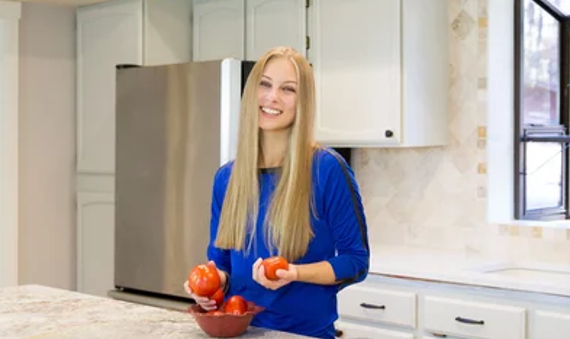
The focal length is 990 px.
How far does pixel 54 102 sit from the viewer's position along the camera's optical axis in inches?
208

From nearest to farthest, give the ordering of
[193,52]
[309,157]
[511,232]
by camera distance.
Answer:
[309,157]
[511,232]
[193,52]

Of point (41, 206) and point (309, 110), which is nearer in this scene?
point (309, 110)

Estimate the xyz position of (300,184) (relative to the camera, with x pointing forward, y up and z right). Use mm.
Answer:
(2382, -37, 38)

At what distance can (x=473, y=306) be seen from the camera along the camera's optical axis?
3388mm

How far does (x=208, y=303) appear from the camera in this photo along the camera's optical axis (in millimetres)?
2290

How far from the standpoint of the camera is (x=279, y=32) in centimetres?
444

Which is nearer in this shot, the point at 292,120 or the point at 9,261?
the point at 292,120

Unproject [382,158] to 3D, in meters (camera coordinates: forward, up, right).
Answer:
(4.49, 0.05, 0.44)

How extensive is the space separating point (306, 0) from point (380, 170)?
83 centimetres

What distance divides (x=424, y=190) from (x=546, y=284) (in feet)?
3.87

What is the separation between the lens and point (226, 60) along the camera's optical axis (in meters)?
4.02

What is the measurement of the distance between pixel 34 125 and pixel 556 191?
2673 mm

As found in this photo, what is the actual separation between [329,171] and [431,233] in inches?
77.7

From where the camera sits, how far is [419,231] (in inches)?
171

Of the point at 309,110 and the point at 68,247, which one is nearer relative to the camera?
the point at 309,110

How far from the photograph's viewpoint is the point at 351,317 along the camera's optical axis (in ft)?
12.4

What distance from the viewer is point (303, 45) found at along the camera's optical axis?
432 cm

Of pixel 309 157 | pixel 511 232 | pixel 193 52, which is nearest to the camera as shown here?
pixel 309 157

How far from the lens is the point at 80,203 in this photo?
207 inches

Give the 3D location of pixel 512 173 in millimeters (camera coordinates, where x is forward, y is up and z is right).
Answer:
(4139, -15, 944)

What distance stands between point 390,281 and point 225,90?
103 centimetres

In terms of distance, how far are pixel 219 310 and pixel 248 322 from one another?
0.07 meters
